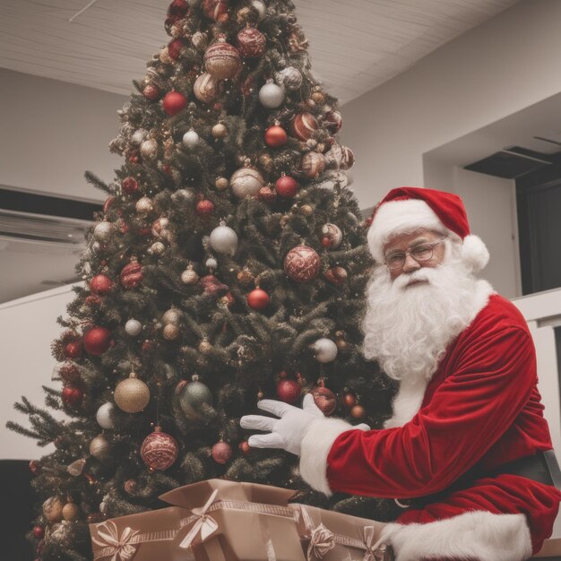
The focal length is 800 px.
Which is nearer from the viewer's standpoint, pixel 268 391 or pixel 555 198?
pixel 268 391

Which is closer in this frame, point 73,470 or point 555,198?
point 73,470

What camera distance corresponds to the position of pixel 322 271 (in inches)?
95.3

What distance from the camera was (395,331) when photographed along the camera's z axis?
223cm

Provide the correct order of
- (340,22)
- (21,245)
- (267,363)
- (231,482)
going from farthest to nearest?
(21,245) > (340,22) > (267,363) > (231,482)

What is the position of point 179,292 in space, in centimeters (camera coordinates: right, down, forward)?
(-29, 4, 235)

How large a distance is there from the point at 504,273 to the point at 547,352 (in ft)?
2.71

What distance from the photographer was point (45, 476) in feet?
8.64

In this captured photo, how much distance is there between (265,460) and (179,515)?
0.33 metres

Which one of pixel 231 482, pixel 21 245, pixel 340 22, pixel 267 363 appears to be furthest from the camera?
pixel 21 245

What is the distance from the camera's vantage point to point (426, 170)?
13.8 feet

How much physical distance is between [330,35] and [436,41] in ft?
1.81

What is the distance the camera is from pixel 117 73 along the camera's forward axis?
441 cm

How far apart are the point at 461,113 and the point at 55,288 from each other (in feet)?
8.21

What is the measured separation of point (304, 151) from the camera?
2469 millimetres

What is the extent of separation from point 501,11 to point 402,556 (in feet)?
8.97

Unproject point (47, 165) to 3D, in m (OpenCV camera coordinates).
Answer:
(-1.28, -0.63, 4.40)

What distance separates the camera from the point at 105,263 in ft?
8.64

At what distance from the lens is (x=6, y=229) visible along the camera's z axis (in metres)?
4.44

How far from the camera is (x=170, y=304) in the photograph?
244 cm

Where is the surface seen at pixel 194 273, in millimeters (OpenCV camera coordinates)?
(-250, -19, 2324)

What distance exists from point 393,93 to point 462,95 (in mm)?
530

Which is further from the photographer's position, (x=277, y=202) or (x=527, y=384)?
(x=277, y=202)
